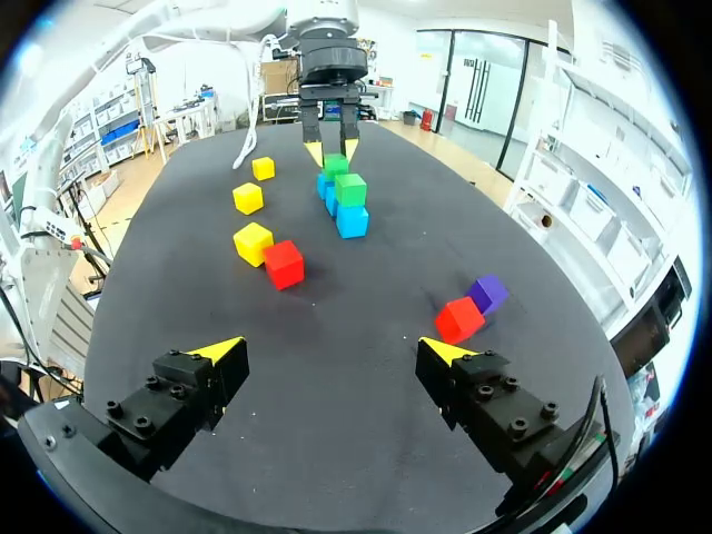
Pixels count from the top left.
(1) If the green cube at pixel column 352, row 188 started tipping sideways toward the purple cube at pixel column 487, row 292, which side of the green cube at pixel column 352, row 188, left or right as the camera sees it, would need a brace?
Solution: right
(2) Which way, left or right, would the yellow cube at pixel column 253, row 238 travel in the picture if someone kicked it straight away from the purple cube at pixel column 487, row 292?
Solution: left
